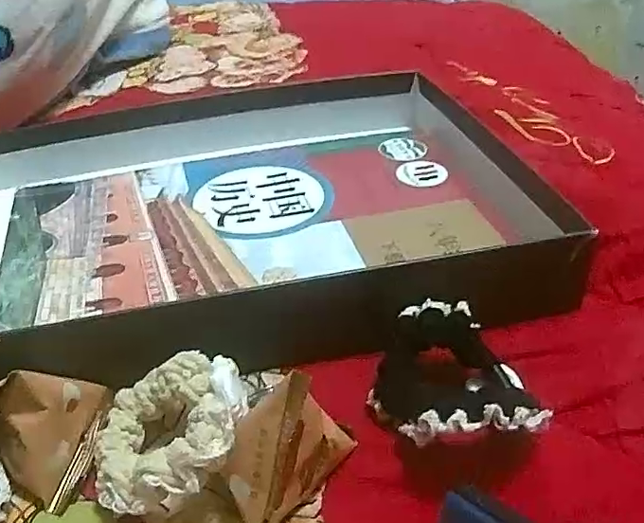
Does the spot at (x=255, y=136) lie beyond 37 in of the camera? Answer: no
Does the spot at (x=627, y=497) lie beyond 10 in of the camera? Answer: no
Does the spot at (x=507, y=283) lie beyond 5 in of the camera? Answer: yes
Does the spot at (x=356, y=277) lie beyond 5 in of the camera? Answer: yes
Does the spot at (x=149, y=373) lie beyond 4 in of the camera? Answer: yes
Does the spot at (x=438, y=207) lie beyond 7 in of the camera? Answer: yes
